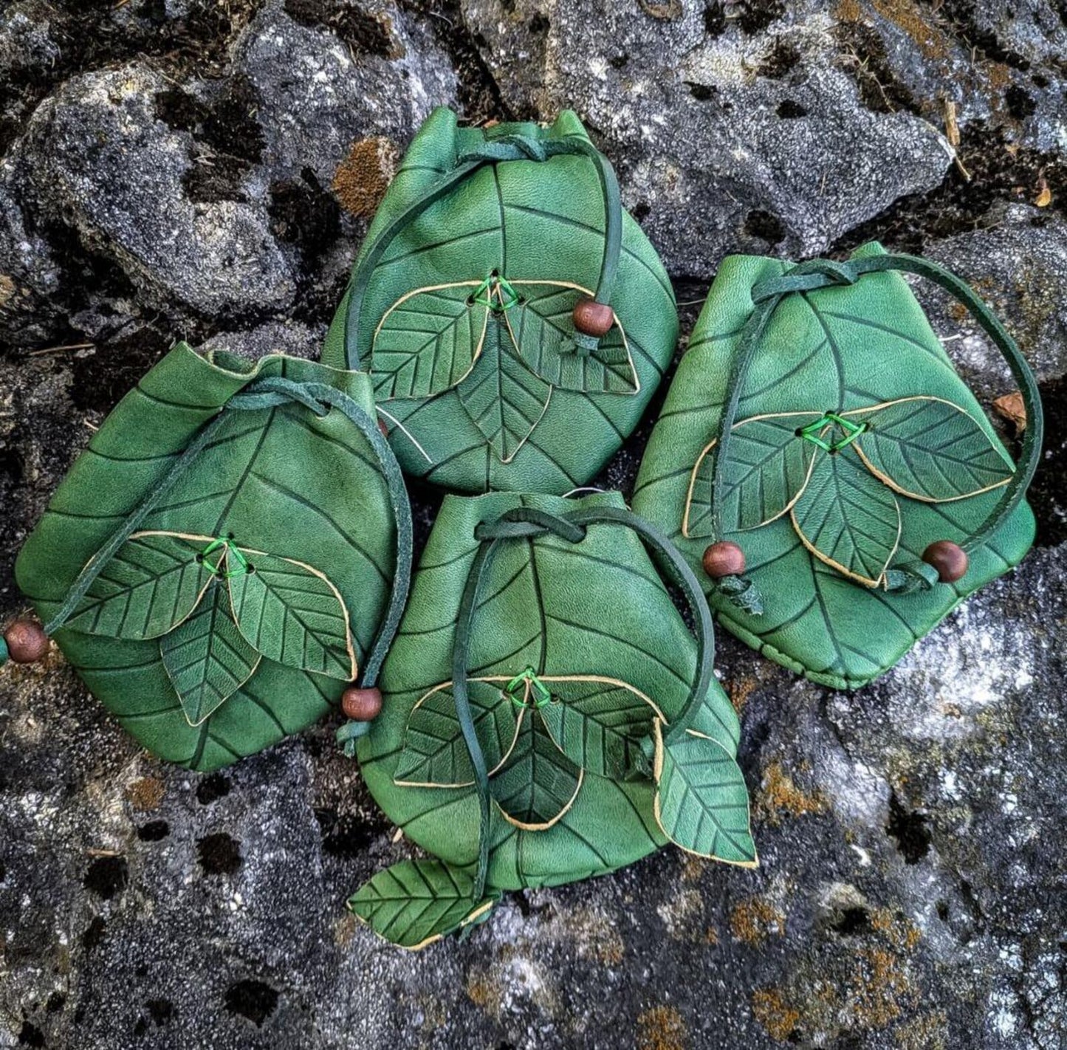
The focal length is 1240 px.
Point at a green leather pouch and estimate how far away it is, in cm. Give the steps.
Pixel: (544, 714)
Edge pixels: (464, 925), (618, 496)
Span in pixels = √((618 − 464)² + (925 − 496)²) = 456 px
Actual span ≈ 13.3 cm
Depth = focal length × actual span / span in pixels = 1240 × 13.3 / 456 = 36.2 cm
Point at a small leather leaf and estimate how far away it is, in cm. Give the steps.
Pixel: (930, 450)
Edge pixels: (846, 414), (1011, 476)
Span in pixels = √((1011 − 846)² + (476 − 414)²) = 176 px
Actual span ≈ 5.2 cm
Depth = focal length × actual span / span in pixels = 1240 × 5.2 / 176 = 36.6 cm
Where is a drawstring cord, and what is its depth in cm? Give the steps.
Pixel: (848, 277)
Edge pixels: (733, 373), (1043, 427)
Span in pixels = √((1043 − 733)² + (427 − 373)²) = 315 px
Actual span ≈ 9.2 cm
Depth = focal length × actual span / span in pixels = 1240 × 9.2 / 315 = 36.2 cm
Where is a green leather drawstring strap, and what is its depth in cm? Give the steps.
Pixel: (568, 532)
Edge pixels: (475, 898), (632, 513)
Span in pixels = √((632 − 475)² + (898 − 513)²) = 416 px
Actual span ≈ 11.8 cm
Depth = focal length × actual span / span in pixels = 1240 × 11.8 / 416 = 35.2 cm
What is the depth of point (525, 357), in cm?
37.0
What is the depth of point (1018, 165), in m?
0.437
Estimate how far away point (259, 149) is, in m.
0.410
